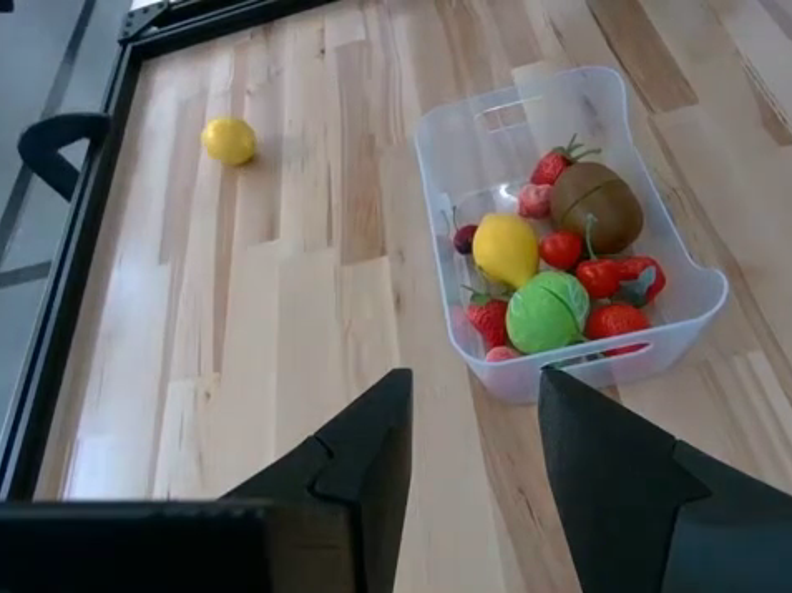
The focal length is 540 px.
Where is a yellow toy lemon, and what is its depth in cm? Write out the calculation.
Position in the image: (228, 138)
Opposite edges: (203, 142), (254, 142)
Size in pixels = 254 - 203 = 51 px
Real size ~ 4.4 cm
Depth = focal length * real size / size in pixels = 540 * 4.4 / 51 = 46.6 cm
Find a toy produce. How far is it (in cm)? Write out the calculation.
Position in the image: (550, 301)
Opposite edges: (508, 312), (586, 312)
Size in pixels = 586 - 508 = 78 px
Real size ~ 4.4 cm
Depth = focal length * real size / size in pixels = 540 * 4.4 / 78 = 30.5 cm
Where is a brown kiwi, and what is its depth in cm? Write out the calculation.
Position in the image: (590, 191)
Opposite edges: (556, 181), (639, 233)
Size in pixels = sqrt((639 - 556)**2 + (233 - 181)**2) = 98 px
Real size ~ 6.3 cm
Depth = focal length * real size / size in pixels = 540 * 6.3 / 98 = 34.7 cm
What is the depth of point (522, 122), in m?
0.385
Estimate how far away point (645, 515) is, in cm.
6.5
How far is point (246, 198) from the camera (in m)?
0.473
